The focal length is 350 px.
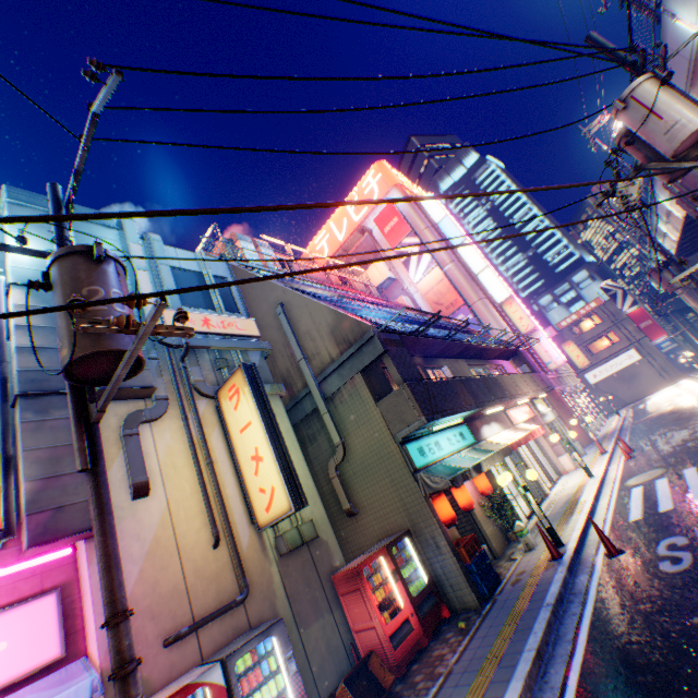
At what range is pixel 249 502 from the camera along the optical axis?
757 centimetres

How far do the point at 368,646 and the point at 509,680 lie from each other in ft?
10.6

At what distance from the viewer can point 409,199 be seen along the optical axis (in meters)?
2.98

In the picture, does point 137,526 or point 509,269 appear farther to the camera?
point 509,269

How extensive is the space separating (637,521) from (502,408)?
679 centimetres

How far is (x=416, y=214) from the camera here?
1351 inches

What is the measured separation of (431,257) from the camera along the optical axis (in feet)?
105

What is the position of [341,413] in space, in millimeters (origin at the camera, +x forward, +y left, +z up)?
(11141, 226, -2071)

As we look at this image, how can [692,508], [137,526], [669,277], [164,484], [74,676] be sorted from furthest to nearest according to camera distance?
[669,277] > [692,508] > [164,484] > [137,526] > [74,676]

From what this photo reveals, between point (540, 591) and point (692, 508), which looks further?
point (692, 508)

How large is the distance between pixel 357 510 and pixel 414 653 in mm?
3703

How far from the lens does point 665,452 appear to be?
45.4 feet

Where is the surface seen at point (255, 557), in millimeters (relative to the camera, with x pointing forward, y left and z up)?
(7262, 1940, -4346)

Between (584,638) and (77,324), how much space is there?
8283 millimetres

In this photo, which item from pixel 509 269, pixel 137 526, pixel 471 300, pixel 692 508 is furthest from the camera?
pixel 509 269

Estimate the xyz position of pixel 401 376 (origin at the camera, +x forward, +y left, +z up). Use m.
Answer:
(10.10, -1.53, -0.80)

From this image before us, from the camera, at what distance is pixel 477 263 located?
104 ft

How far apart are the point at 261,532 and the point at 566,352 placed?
4050 centimetres

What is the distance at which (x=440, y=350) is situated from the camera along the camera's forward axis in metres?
15.4

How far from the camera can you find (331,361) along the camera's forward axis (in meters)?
11.5

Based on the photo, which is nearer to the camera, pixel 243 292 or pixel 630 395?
pixel 243 292

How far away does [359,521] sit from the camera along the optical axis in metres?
10.5

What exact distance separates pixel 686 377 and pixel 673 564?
4425cm
